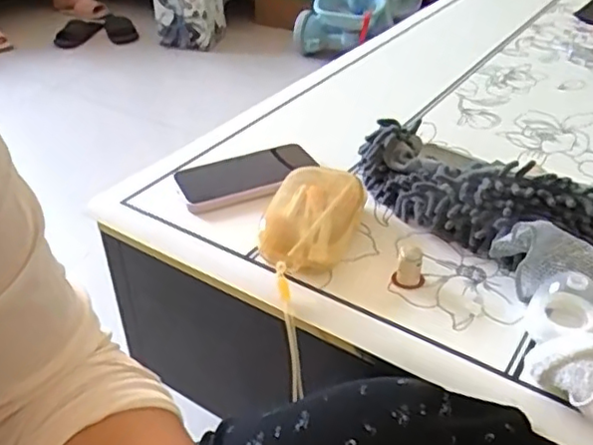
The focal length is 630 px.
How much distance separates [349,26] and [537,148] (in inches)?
55.73

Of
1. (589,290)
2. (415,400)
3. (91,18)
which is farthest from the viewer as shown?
(91,18)

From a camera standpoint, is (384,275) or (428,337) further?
(384,275)

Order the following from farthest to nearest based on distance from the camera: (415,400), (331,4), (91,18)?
(91,18) → (331,4) → (415,400)

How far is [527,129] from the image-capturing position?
824 millimetres

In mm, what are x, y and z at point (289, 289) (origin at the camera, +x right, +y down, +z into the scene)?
(-6, 60, 565)

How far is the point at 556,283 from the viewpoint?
0.508 meters

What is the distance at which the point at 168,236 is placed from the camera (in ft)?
2.130

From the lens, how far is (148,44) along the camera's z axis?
2562mm

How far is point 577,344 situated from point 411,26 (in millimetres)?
762

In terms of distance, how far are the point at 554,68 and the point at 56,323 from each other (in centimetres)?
92.1

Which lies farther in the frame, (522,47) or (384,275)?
(522,47)

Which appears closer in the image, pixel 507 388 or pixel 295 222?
pixel 507 388

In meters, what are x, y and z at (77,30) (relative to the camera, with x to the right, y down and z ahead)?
(-0.923, -0.809, 2.660)

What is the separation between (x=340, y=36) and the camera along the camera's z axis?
2132 mm

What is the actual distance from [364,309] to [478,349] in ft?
0.331

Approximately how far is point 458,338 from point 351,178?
21.1 cm

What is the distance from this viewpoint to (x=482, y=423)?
0.443m

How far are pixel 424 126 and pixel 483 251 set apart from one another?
0.301 m

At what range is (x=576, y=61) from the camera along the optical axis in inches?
40.09

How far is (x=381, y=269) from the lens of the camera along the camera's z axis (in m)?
0.593

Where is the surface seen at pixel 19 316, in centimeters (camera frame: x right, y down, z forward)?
(-13.2, 4.5, 30.4)

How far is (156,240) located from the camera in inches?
25.77
